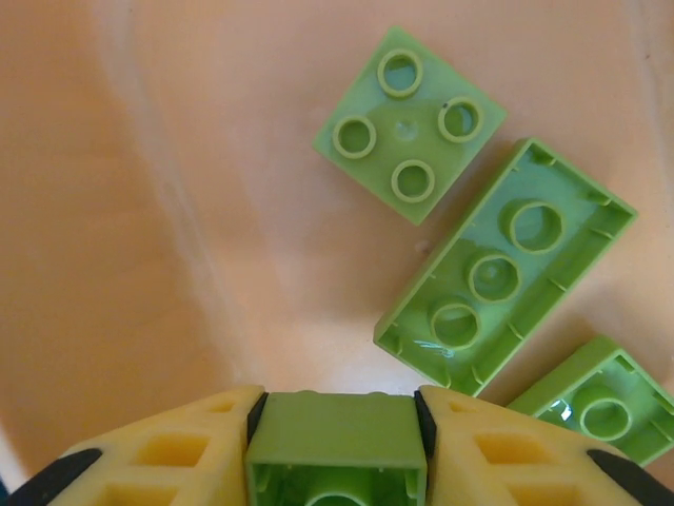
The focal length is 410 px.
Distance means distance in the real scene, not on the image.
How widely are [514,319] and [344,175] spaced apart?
0.192 feet

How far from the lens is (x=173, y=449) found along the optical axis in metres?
0.071

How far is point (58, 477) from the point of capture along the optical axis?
0.056 metres

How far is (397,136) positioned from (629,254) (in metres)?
0.071

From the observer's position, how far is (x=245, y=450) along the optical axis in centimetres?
7.1

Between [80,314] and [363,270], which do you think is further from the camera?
[363,270]

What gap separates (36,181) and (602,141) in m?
0.132

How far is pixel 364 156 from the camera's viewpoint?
0.093 m

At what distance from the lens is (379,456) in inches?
2.80

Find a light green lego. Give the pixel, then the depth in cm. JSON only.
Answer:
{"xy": [335, 434], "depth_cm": 7.6}

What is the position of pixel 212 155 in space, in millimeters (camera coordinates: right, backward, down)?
(-36, -116, -26)

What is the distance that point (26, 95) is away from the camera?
8.9 centimetres

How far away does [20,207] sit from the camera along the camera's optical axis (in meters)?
0.082

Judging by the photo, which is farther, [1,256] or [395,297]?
[395,297]

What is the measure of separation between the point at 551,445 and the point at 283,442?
0.045 metres

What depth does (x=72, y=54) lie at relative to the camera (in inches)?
3.98

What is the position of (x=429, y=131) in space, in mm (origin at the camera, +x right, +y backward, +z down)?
(19, -90, -26)

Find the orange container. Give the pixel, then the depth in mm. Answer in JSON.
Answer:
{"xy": [159, 211], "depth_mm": 117}
